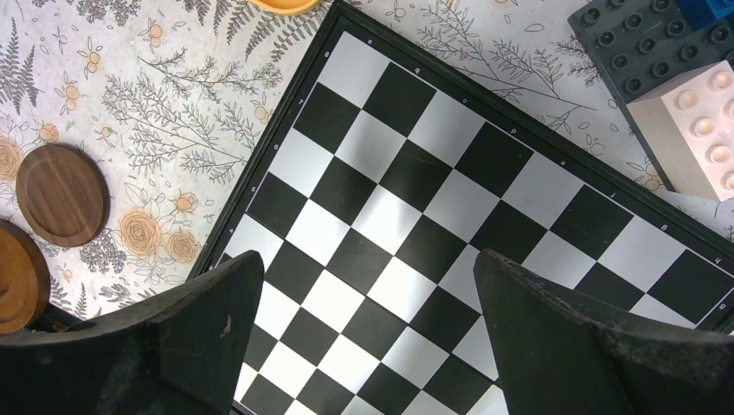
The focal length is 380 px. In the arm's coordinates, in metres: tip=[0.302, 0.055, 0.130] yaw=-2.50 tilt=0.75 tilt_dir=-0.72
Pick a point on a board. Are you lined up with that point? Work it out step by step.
Board: at (406, 175)
Where the gripper would land if lowered vertically: (401, 216)
Error right in the image ~ 0.003 m
Error up in the image ~ 0.028 m
Image right, in the arm's axes = (cos(yaw), sin(yaw)) = (cos(-2.50), sin(-2.50)) = (-0.801, -0.598)
Image up, in the arm's axes = (-sin(yaw), cos(yaw)) = (0.598, -0.801)
Move = error right * image right + error up * image up = 0.003 * (-0.801, -0.598) + 0.028 * (0.598, -0.801) = (0.014, -0.024) m
Goal = tip + move = (0.302, 0.055) + (0.014, -0.024) = (0.316, 0.031) m
Length of the move = sqrt(0.014**2 + (-0.024)**2) = 0.028 m
Lined up (within 0.02 m)? 0.028 >= 0.02, so no
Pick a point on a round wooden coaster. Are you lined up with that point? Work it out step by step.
Round wooden coaster: at (62, 192)
Where the gripper would land if lowered vertically: (401, 216)
Error right in the image ~ -0.295 m
Error up in the image ~ 0.012 m
Image right, in the arm's axes = (cos(yaw), sin(yaw)) = (cos(-2.50), sin(-2.50)) = (-0.801, -0.598)
Image up, in the arm's axes = (-sin(yaw), cos(yaw)) = (0.598, -0.801)
Move = error right * image right + error up * image up = -0.295 * (-0.801, -0.598) + 0.012 * (0.598, -0.801) = (0.243, 0.167) m
Goal = tip + move = (0.302, 0.055) + (0.243, 0.167) = (0.545, 0.222) m
Length of the move = sqrt(0.243**2 + 0.167**2) = 0.295 m
Lined up (within 0.02 m)? 0.295 >= 0.02, so no
